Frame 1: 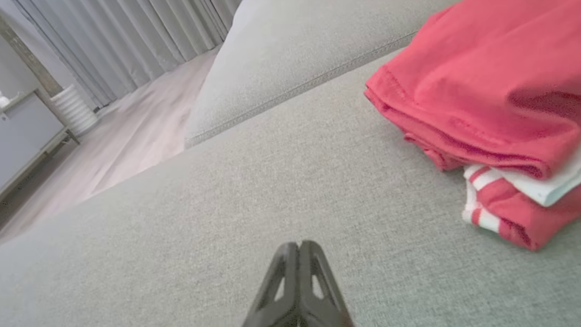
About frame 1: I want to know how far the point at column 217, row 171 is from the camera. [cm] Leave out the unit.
33.6
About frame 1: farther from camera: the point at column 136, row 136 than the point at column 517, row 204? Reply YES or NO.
YES.
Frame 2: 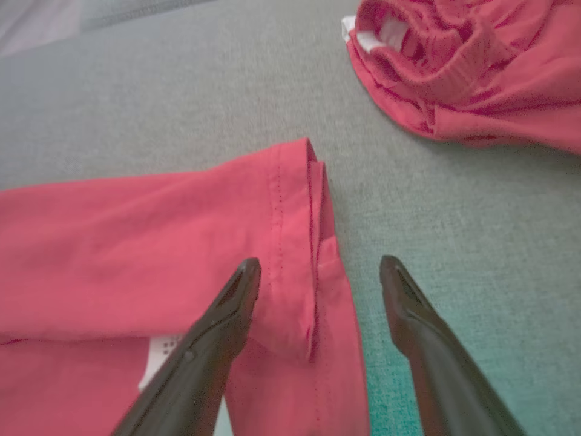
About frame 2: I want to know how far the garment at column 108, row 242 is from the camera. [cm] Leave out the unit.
13.9
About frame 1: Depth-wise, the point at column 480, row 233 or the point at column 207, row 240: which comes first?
point at column 480, row 233
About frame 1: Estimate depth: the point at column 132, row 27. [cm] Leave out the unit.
363.3
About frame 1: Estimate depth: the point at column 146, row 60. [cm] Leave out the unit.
379.3
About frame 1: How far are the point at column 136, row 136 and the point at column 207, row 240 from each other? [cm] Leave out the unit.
228.0
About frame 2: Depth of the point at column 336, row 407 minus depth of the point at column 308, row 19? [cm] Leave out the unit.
-15.5
